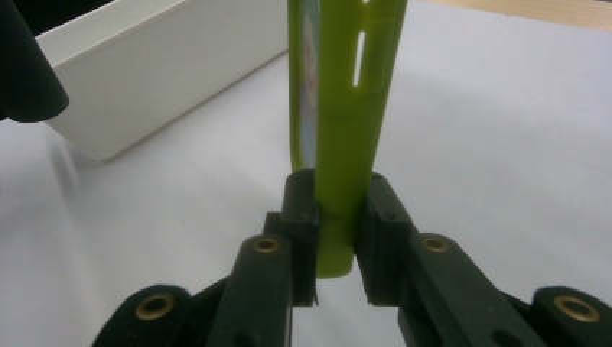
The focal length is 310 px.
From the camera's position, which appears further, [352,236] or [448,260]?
[352,236]

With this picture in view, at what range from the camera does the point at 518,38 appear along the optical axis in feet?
0.94

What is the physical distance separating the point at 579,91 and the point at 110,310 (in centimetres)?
36.2

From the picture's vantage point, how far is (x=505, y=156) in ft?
0.69

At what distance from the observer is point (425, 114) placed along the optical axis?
0.25m

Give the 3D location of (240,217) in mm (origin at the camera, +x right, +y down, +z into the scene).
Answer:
(-47, 32, 227)

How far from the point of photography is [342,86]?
0.07m

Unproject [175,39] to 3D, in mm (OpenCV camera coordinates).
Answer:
(-116, -119, 278)

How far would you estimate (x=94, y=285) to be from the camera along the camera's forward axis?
21.7 centimetres

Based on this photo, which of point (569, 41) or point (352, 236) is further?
point (569, 41)

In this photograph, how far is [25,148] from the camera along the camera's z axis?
0.36 meters

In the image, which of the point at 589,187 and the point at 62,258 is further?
the point at 62,258

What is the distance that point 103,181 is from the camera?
0.29m

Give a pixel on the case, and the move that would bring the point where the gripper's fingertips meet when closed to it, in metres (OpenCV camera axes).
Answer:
(347, 109), offset (0.001, -0.021, -0.041)

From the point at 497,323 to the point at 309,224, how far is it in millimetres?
41

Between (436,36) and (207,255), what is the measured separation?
0.30 meters

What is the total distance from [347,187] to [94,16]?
37.3cm

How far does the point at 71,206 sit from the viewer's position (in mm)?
276
